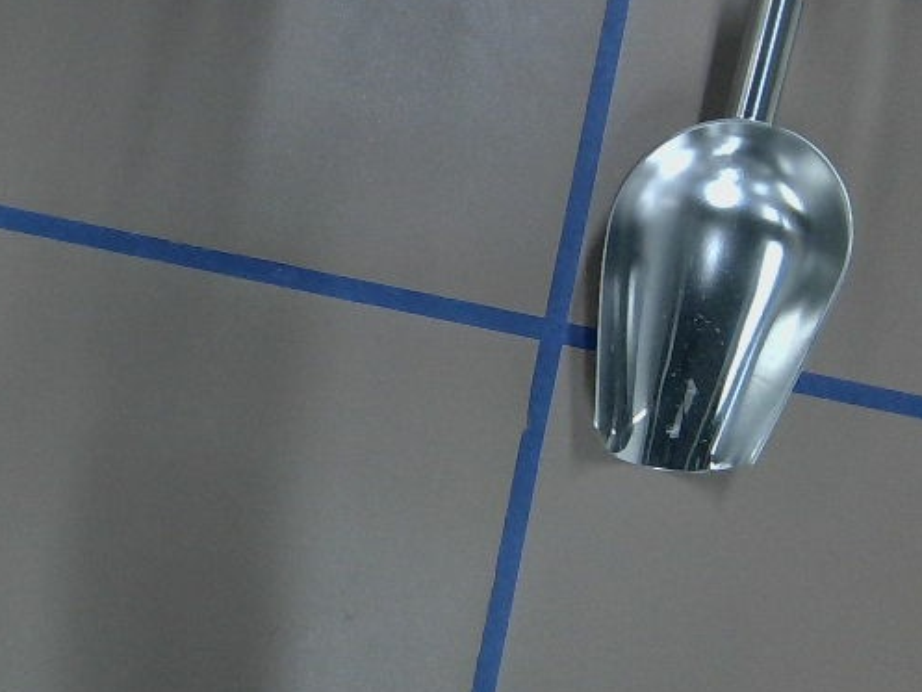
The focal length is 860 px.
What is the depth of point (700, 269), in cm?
34.3
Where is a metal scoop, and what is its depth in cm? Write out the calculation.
Position in the image: (729, 225)
Edge pixels: (662, 146), (849, 232)
Size in the image = sqrt((849 - 662)^2 + (232 - 146)^2) = 206 px
Actual size ≈ 8.0 cm
Depth = focal length * actual size / size in the image = 860 * 8.0 / 206 = 33.4 cm
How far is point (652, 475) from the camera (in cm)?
37.5
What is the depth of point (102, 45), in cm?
38.0
